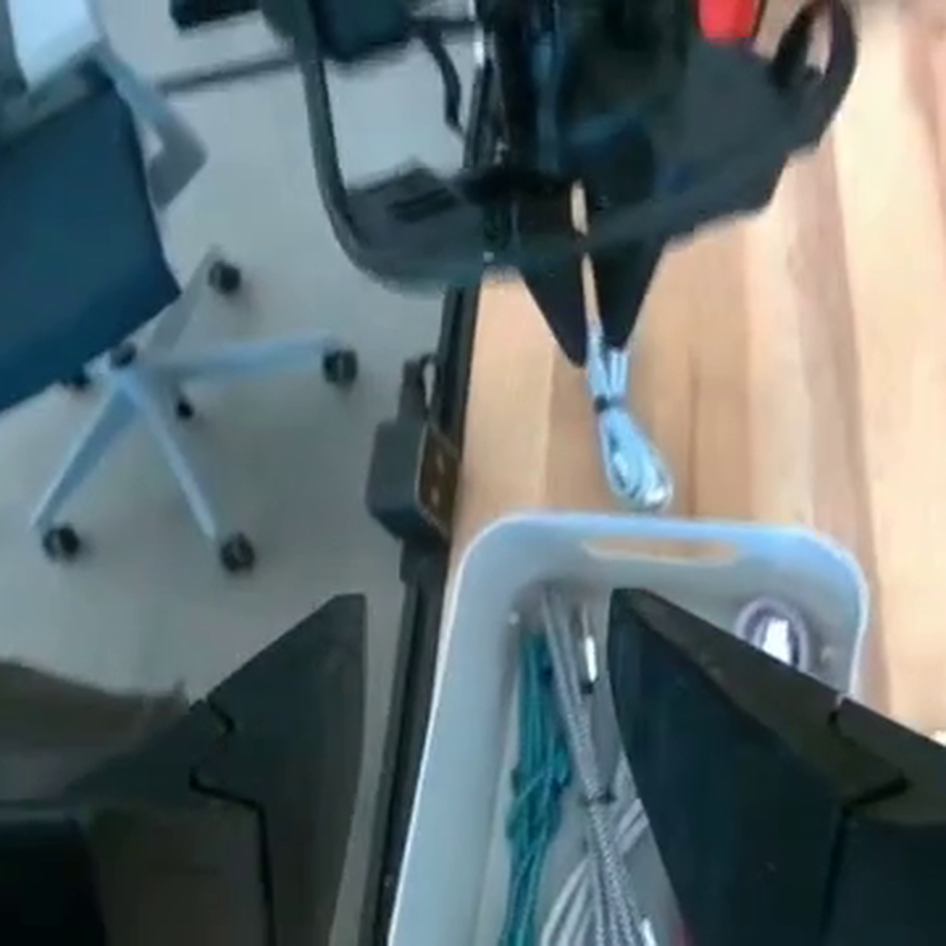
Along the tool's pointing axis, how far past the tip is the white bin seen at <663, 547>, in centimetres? 20.8
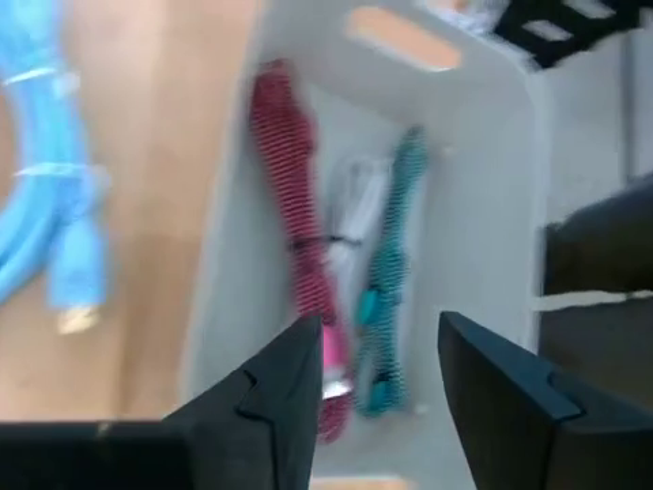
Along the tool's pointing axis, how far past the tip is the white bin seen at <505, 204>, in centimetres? 11.0
